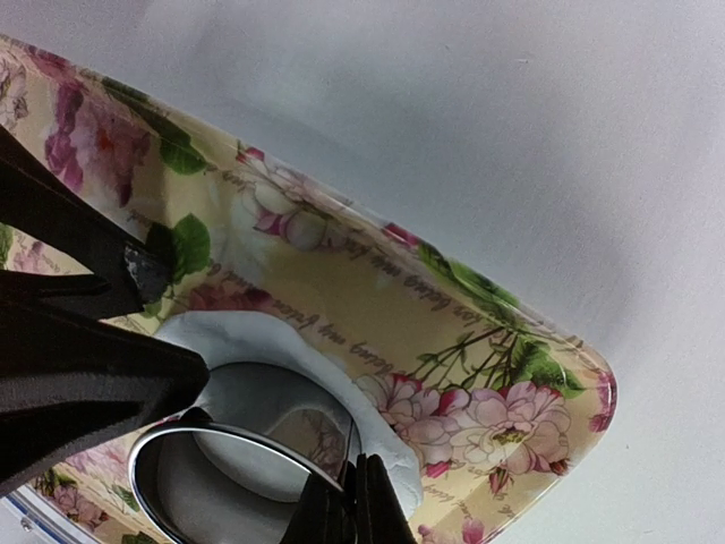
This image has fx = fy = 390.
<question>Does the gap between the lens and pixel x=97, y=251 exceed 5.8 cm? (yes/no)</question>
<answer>Yes.</answer>
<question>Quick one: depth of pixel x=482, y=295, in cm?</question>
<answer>About 8.1 cm from the camera.</answer>
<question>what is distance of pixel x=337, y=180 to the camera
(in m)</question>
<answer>Estimated at 0.091 m.</answer>
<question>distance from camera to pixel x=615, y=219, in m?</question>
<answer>About 0.085 m from the camera.</answer>
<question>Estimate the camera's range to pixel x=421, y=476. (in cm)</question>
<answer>The camera is 11.2 cm from pixel x=421, y=476.</answer>
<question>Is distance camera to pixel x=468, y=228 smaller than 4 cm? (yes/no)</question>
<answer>No.</answer>
